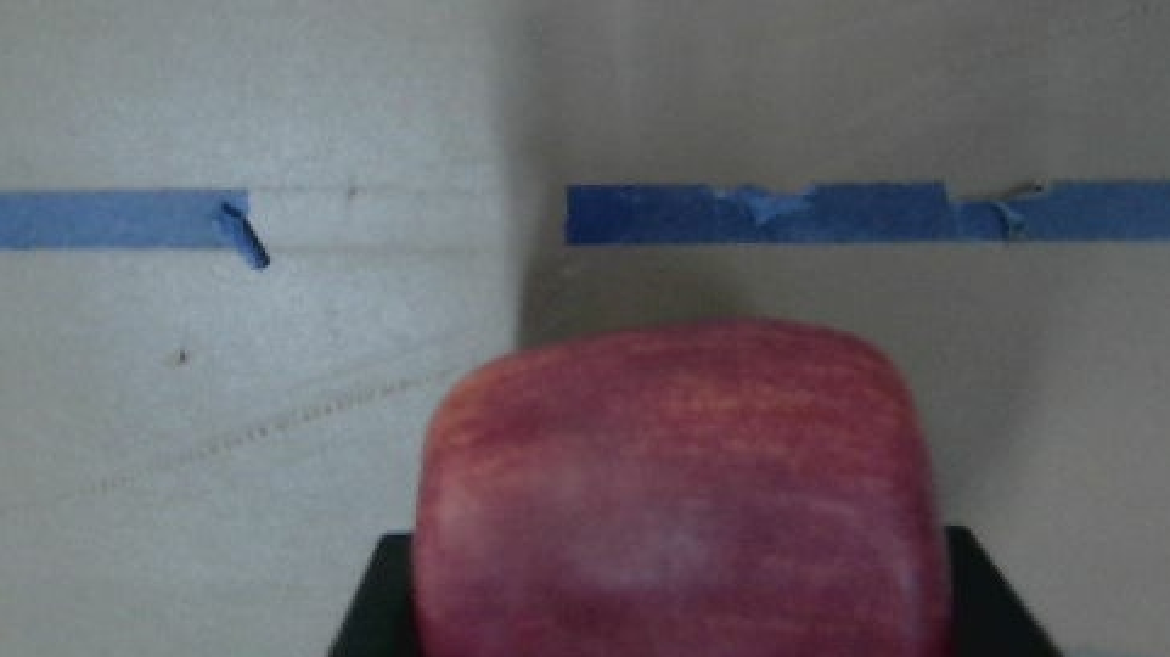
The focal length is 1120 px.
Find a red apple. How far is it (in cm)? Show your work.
Position in the image: (682, 538)
Opposite edges: (417, 540), (942, 540)
Size in the image = 942 − 417 = 525 px
Real size ≈ 6.0 cm
Depth = focal length × real size / size in the image = 1120 × 6.0 / 525 = 12.8 cm
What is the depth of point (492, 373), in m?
0.14
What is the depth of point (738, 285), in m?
0.18
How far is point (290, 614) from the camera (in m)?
0.20
